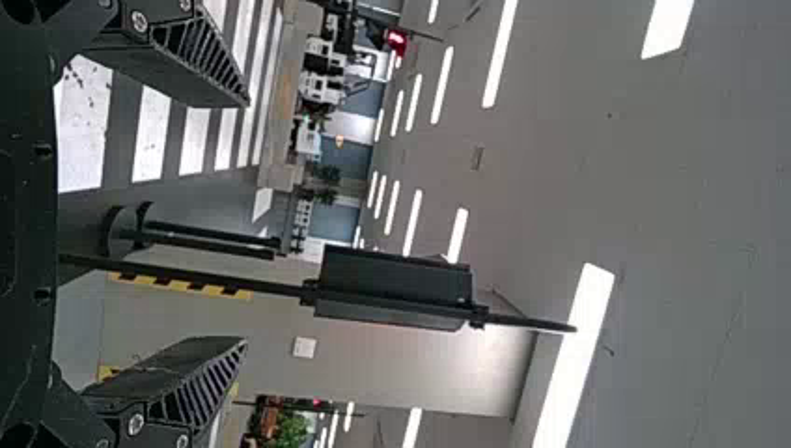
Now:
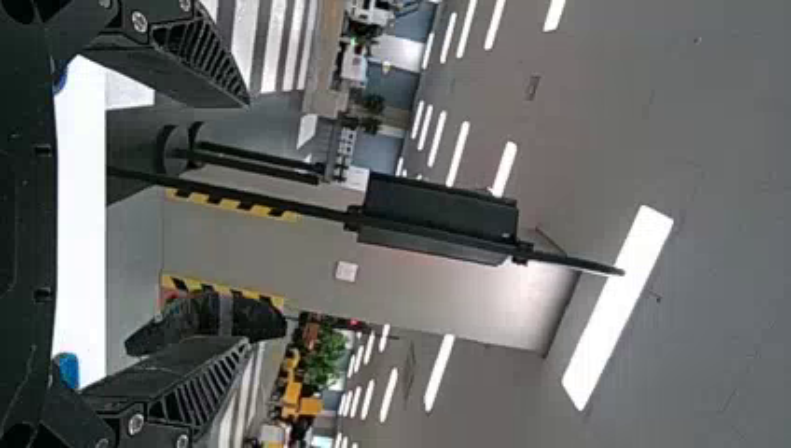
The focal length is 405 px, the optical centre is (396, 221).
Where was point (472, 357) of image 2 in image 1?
[442, 429]
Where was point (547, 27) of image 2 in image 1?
[485, 103]
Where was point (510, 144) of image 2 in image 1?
[461, 210]
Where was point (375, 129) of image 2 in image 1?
[332, 200]
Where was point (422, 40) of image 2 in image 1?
[373, 115]
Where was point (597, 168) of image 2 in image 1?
[542, 230]
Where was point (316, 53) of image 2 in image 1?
[270, 129]
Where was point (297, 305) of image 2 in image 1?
[253, 388]
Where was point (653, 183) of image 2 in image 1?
[593, 242]
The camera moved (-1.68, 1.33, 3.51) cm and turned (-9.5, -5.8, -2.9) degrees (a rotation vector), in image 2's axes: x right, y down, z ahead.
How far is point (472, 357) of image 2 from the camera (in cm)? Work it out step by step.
Same point in image 1: (442, 429)
Lens distortion: small
With the camera's turn undone = (442, 429) rotated by (9.5, 5.8, 2.9) degrees = (471, 355)
Parallax in y = 355 - 357 = -2 px, too small to triangulate
Estimated depth ≈ 410.4 cm
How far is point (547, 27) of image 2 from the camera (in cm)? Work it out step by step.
Same point in image 1: (485, 103)
Lens distortion: small
With the camera's turn undone = (485, 103) rotated by (9.5, 5.8, 2.9) degrees = (545, 27)
Parallax in x = 545 - 547 = -2 px, too small to triangulate
Estimated depth ≈ 388.7 cm
